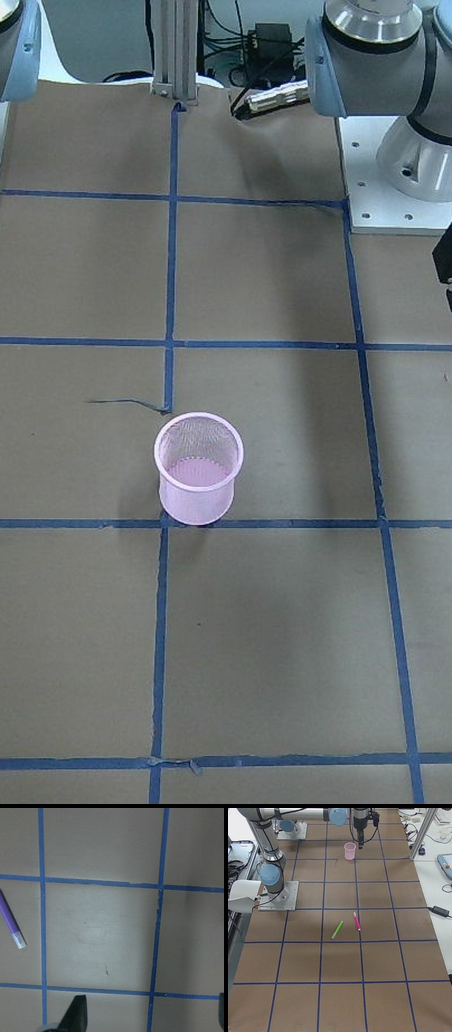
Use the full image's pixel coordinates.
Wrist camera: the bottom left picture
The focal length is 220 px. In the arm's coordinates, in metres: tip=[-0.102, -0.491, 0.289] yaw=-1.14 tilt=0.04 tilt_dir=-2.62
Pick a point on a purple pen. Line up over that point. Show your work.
Purple pen: at (8, 918)
Where the gripper would land: (141, 925)
Gap right in the image: about -0.273 m
Gap up in the image: about 0.024 m
Image right, in the arm's axes = (cos(yaw), sin(yaw)) = (cos(-1.14), sin(-1.14)) = (0.418, -0.909)
Image up, in the arm's axes = (-sin(yaw), cos(yaw)) = (0.909, 0.418)
Move = gap right * image right + gap up * image up = -0.273 * (0.418, -0.909) + 0.024 * (0.909, 0.418) = (-0.092, 0.258) m
Goal = tip + move = (-0.102, -0.491) + (-0.092, 0.258) = (-0.194, -0.233) m
Distance to move = sqrt((-0.092)^2 + 0.258^2) = 0.274 m
Lined up to begin with (within 0.02 m)? 0.274 >= 0.02, so no
